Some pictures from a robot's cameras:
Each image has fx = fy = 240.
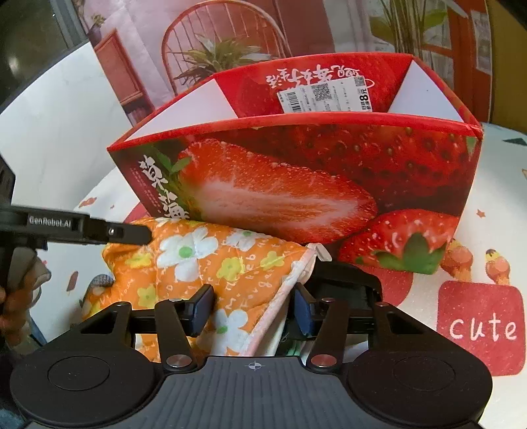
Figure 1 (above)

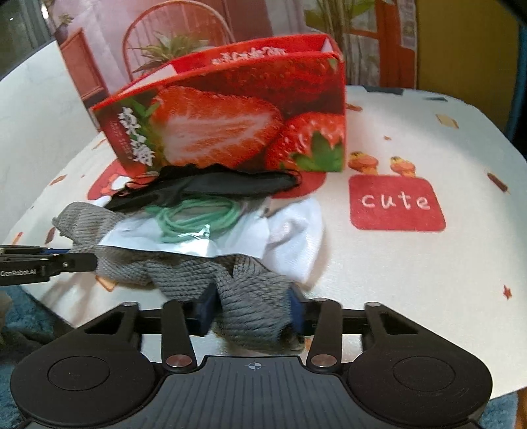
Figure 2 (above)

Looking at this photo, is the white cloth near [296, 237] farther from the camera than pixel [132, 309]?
yes
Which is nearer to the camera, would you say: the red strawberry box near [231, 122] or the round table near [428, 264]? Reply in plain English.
It's the round table.
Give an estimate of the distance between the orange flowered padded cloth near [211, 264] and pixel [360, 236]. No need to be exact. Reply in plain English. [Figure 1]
Best guess: 106 millimeters.
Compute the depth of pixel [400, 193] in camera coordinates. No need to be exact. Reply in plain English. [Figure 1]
About 124 millimeters from the camera.
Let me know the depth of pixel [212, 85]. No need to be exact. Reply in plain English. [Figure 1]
Depth: 341 millimeters.
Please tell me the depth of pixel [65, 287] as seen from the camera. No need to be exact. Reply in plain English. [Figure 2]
224 millimeters from the camera.
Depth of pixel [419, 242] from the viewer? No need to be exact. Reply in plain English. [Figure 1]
It's 143 millimeters away.
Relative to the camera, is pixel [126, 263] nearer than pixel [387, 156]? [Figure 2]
yes
